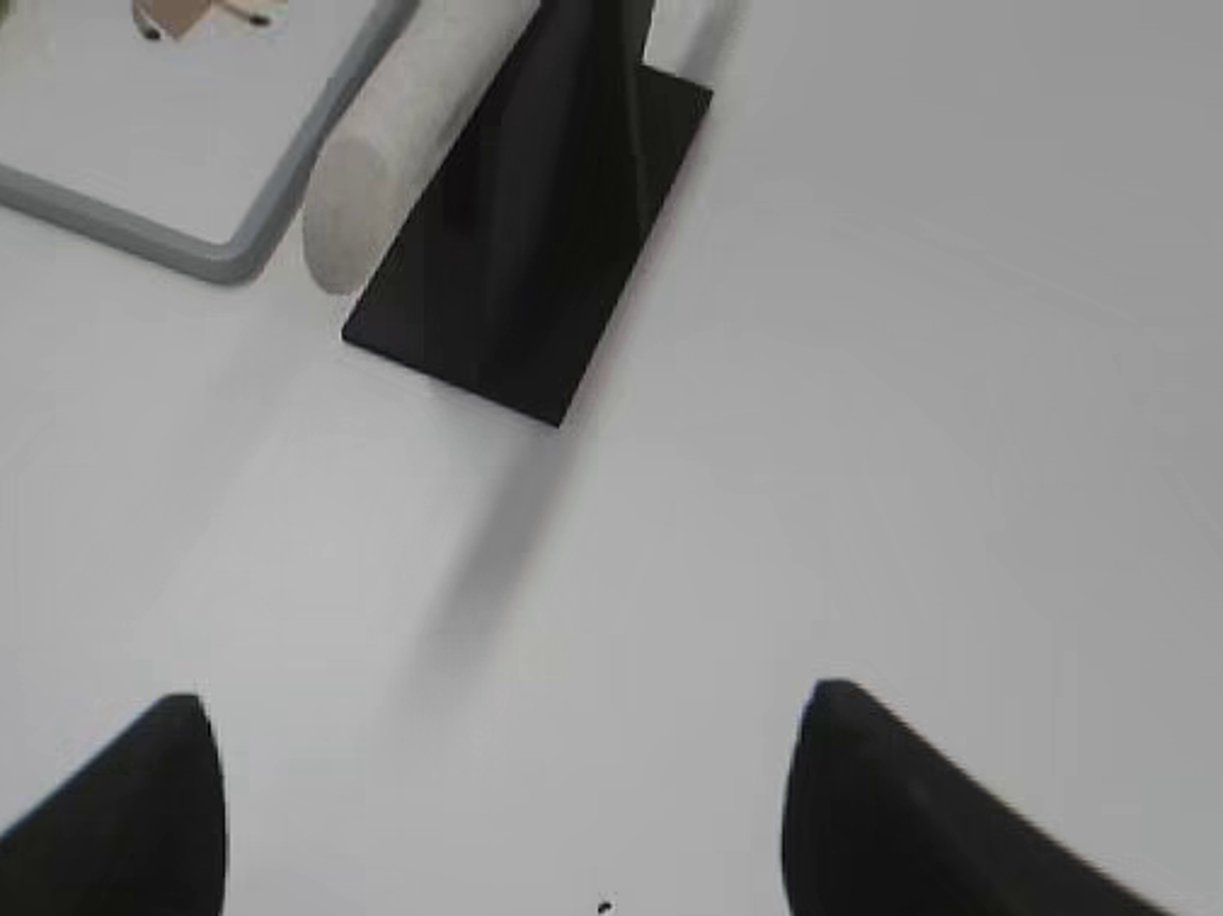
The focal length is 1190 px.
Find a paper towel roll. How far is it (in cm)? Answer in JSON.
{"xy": [412, 134], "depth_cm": 23.8}
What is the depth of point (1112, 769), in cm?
34.8
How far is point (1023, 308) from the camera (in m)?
0.416
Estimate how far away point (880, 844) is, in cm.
9.7
